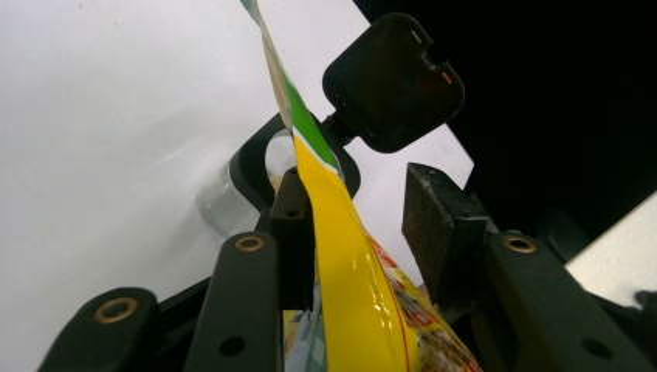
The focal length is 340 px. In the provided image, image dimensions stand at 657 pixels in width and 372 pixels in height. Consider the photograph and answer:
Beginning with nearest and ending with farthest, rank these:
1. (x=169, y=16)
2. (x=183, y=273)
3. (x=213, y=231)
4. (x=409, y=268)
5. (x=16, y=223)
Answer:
(x=16, y=223) → (x=183, y=273) → (x=213, y=231) → (x=169, y=16) → (x=409, y=268)

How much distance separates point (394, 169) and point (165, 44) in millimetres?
257

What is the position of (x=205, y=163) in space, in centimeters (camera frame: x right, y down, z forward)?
(-9.3, -1.7, 25.6)

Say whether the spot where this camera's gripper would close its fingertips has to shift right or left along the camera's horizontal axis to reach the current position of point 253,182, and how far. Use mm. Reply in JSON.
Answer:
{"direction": "left", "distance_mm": 51}

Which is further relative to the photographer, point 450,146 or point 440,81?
point 450,146

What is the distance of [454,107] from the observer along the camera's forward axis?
199 millimetres

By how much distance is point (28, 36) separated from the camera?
0.21m

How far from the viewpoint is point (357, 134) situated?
0.23m

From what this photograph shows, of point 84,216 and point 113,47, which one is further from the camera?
point 113,47

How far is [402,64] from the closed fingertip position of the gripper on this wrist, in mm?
120

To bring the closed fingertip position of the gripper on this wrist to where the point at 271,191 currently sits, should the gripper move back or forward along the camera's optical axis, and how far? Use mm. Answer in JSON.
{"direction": "forward", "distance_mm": 76}

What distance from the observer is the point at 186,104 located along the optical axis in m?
0.26

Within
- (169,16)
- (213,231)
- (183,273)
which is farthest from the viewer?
(169,16)

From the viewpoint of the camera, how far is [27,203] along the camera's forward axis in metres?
0.19

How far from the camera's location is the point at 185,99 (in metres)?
0.26

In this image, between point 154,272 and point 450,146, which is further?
point 450,146

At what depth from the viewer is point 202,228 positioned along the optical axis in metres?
0.24

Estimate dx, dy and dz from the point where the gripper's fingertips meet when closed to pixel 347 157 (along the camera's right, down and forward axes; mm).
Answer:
(4, -26, 119)

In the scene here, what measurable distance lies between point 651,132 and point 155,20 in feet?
3.08

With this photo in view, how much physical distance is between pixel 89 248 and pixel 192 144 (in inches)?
3.84

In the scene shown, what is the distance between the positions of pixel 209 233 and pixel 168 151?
6.7cm

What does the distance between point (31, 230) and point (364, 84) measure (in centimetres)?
20.9

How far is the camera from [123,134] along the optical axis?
227 millimetres

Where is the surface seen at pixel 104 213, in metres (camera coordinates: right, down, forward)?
(-0.138, 0.017, 0.207)

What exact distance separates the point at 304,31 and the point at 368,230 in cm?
22.8

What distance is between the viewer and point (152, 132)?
0.786ft

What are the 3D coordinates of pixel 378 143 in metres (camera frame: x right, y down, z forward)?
(0.036, -0.029, 0.231)
